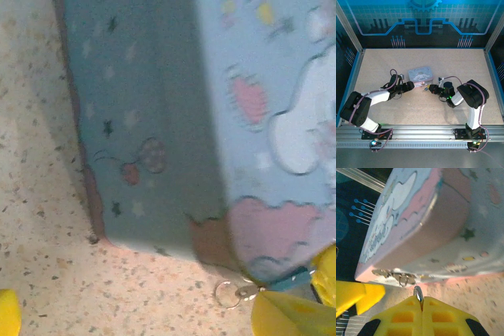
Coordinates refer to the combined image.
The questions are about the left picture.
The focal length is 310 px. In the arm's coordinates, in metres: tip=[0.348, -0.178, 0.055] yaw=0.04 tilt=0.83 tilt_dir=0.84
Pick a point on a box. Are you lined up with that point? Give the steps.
Box: at (147, 120)
Spot straight below the gripper: (68, 281)
Error right in the image ≈ 0.000 m
Error up in the image ≈ 0.056 m
Image right, in the arm's axes = (cos(yaw), sin(yaw)) = (cos(0.04), sin(0.04)) = (0.999, 0.040)
Image up, in the arm's axes = (-sin(yaw), cos(yaw)) = (-0.040, 0.999)
Move = error right × image right + error up × image up = 0.000 × (0.999, 0.040) + 0.056 × (-0.040, 0.999) = (-0.002, 0.056) m
Goal = tip + move = (0.348, -0.178) + (-0.002, 0.056) = (0.346, -0.122) m
Length of the move = √((-0.002)² + 0.056²) = 0.056 m
Lined up (within 0.02 m)? 0.056 ≥ 0.02, so no
